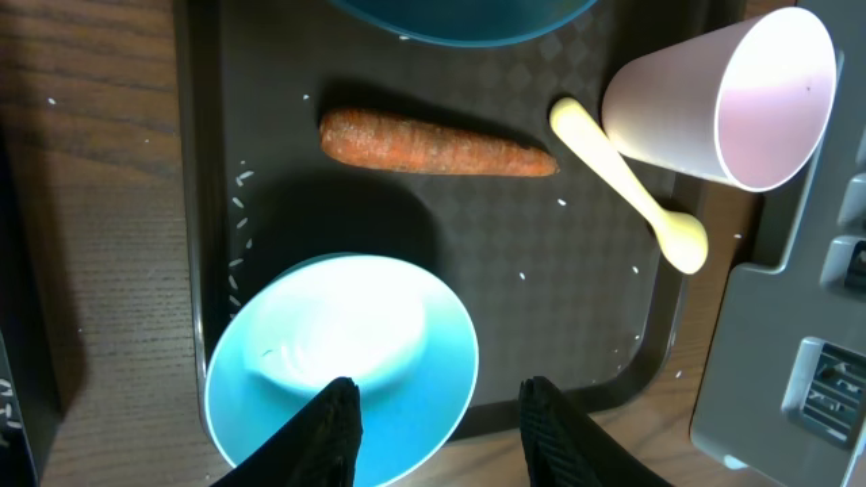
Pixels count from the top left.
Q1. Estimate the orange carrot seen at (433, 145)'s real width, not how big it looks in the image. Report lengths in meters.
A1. 0.023

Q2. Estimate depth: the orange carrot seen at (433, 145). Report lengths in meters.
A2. 0.203

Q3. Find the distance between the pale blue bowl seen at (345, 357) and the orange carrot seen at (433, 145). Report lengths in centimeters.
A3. 12.2

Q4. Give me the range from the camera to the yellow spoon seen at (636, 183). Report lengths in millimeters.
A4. 269

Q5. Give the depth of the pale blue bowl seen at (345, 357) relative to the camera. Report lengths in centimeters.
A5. 23.8

